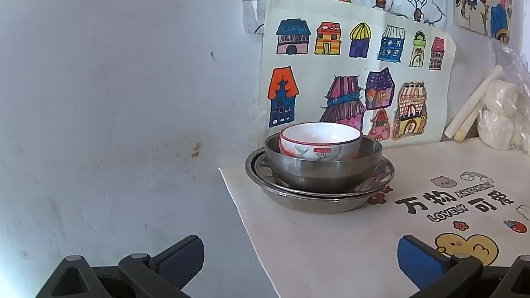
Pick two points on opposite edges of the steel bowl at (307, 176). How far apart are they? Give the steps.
Physical span ≈ 11.0 cm
Edges: (268, 162), (377, 165)
Apparent span = √((377 − 268)² + (165 − 162)²) = 109 px
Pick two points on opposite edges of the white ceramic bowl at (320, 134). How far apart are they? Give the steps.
Physical span ≈ 8.2 cm
Edges: (279, 139), (360, 143)
Apparent span = √((360 − 279)² + (143 − 139)²) = 81 px
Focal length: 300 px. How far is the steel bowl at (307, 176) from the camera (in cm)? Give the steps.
Depth = focal length × physical span ÷ apparent span = 300 × 11.0 ÷ 109 = 30.3 cm
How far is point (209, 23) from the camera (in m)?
0.32
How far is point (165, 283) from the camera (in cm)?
7.5
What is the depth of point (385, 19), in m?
0.41
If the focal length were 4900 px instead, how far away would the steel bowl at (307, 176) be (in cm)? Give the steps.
Depth = focal length × physical span ÷ apparent span = 4900 × 11.0 ÷ 109 = 494.5 cm
